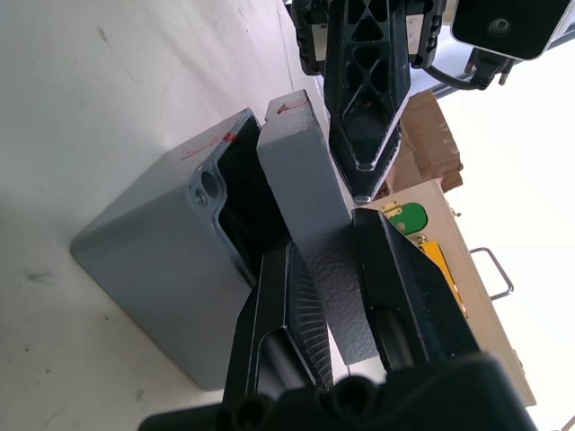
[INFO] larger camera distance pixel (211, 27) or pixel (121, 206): pixel (211, 27)
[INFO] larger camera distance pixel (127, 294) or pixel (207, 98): pixel (207, 98)
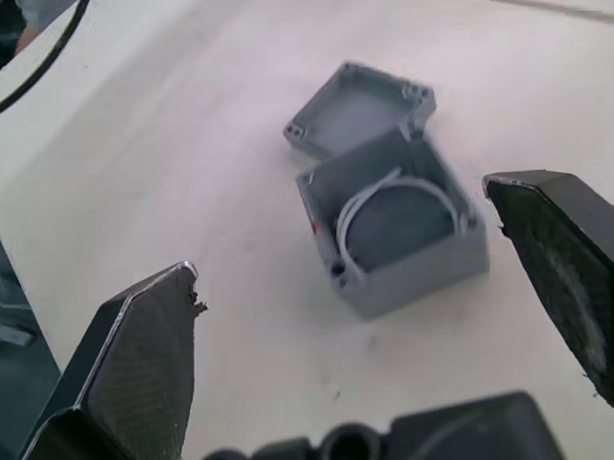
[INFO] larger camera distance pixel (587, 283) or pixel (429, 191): pixel (429, 191)
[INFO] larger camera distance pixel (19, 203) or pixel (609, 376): pixel (19, 203)
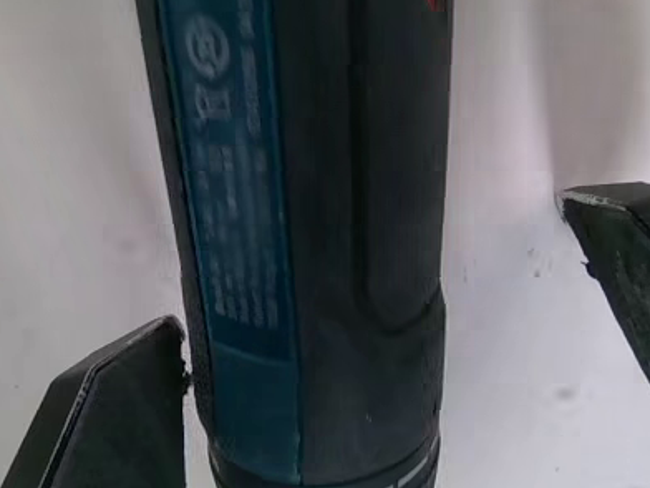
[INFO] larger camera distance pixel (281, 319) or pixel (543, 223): pixel (543, 223)
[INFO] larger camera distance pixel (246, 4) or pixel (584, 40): pixel (584, 40)
